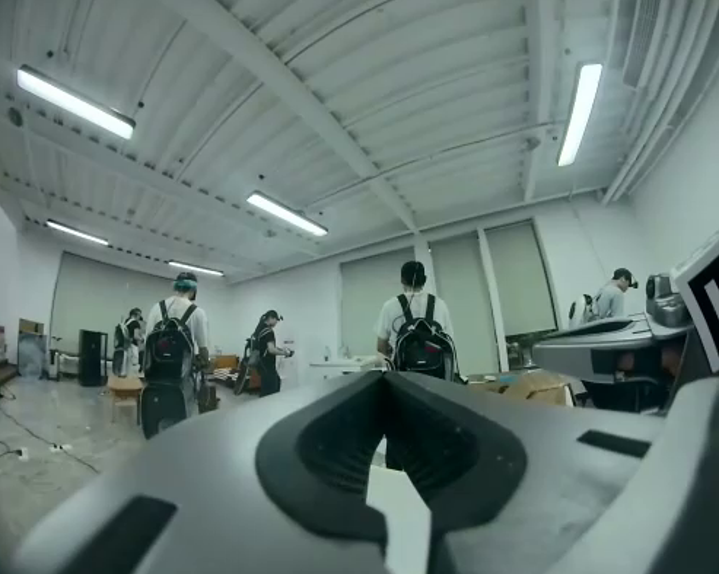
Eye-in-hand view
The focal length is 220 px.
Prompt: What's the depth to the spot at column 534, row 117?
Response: 4.2 ft

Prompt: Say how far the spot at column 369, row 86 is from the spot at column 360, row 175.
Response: 3.0 ft

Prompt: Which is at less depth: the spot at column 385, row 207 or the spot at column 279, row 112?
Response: the spot at column 279, row 112

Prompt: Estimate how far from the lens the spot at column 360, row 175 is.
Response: 7.0 ft

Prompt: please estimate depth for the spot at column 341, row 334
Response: 13.5 ft

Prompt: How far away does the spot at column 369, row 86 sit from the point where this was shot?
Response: 4.3 ft

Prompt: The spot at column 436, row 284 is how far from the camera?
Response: 11.4 ft

